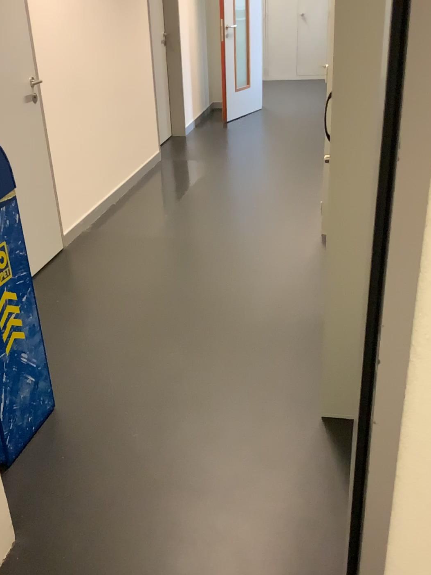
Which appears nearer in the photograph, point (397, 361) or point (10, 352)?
point (397, 361)

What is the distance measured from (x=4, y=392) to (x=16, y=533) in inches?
19.1

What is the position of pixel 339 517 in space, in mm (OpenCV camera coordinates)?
(376, 700, 1950)

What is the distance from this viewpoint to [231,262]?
3.83 meters

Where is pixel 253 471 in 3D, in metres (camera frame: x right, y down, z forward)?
(0.13, 0.62, 2.16)

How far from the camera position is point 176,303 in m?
3.38

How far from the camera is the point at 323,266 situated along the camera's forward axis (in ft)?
8.60

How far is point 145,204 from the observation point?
4.93m

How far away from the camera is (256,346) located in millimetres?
2926

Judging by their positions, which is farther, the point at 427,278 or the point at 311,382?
the point at 311,382

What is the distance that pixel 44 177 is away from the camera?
12.5ft

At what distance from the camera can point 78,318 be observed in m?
3.26

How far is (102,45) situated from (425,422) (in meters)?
4.45

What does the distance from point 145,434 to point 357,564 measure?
1.50 meters

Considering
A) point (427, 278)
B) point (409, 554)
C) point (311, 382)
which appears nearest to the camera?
point (427, 278)

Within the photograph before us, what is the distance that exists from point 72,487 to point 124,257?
80.5 inches

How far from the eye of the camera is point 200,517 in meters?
1.97

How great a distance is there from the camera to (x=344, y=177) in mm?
2250

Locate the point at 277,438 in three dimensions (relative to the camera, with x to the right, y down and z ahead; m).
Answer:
(0.22, 0.54, 2.31)

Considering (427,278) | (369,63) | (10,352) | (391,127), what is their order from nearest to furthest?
1. (391,127)
2. (427,278)
3. (369,63)
4. (10,352)

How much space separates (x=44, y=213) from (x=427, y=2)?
344 cm

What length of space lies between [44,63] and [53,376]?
6.97ft
